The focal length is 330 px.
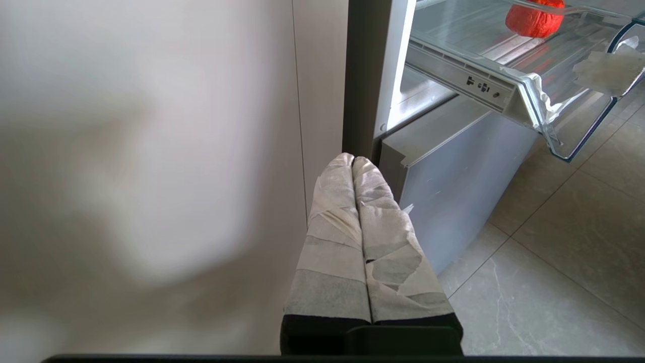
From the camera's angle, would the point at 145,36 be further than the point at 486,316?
No

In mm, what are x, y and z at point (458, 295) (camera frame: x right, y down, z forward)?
(485, 395, 1145)

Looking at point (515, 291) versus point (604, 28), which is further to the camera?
point (515, 291)

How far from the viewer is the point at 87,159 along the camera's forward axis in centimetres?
25.7

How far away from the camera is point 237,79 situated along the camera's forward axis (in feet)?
0.901

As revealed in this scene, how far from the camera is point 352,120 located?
456 millimetres

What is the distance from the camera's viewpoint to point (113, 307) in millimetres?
357

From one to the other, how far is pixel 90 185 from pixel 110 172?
0.068 ft

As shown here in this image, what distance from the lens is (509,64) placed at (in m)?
0.472

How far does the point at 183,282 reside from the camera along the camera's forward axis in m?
0.419

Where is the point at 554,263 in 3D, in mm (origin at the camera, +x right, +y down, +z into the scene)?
(875, 304, 1211)

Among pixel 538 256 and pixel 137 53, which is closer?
pixel 137 53

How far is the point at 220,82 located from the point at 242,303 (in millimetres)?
381

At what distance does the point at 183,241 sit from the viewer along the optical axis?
14.49 inches

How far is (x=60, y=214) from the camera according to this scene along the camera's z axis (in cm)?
27.3

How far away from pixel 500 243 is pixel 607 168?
0.719 meters

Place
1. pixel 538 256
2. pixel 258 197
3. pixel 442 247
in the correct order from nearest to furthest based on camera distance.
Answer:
pixel 258 197 → pixel 442 247 → pixel 538 256

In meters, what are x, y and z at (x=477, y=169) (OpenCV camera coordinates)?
(0.306, -0.027, 0.638)

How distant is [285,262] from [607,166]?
1702mm

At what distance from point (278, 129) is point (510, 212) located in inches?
52.32

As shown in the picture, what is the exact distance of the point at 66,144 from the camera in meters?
0.243

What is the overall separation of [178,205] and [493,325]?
1135mm

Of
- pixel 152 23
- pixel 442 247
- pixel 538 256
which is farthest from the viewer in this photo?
pixel 538 256
